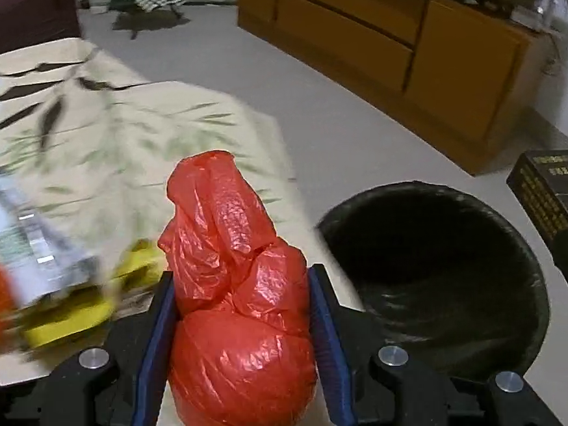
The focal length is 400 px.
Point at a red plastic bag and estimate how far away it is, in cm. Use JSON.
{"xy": [241, 378], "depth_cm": 8.6}
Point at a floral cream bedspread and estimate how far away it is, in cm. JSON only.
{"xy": [93, 140], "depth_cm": 27.5}
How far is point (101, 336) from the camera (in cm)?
17.0
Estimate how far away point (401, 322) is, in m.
0.412
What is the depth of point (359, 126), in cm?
133.1
